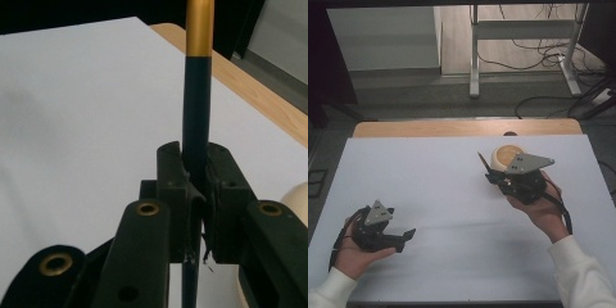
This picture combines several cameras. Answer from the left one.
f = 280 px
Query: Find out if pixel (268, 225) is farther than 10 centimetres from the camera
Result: no
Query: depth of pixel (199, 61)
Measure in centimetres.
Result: 8.3 centimetres
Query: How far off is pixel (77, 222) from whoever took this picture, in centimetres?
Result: 24.9 centimetres
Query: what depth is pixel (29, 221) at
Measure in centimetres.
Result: 24.5 centimetres
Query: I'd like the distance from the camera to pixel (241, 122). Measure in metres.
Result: 0.373 metres
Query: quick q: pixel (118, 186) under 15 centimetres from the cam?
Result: no
